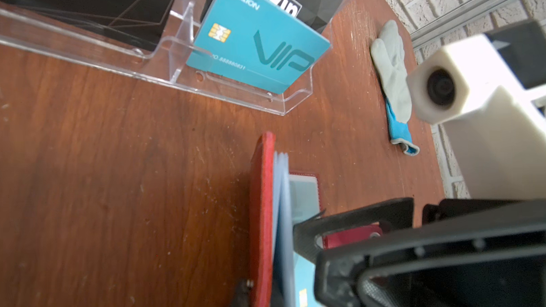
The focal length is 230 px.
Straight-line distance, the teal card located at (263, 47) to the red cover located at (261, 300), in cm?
13.2cm.

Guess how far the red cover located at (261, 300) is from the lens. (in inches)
2.8in.

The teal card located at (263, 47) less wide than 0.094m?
Yes.

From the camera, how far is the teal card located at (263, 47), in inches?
5.8in.

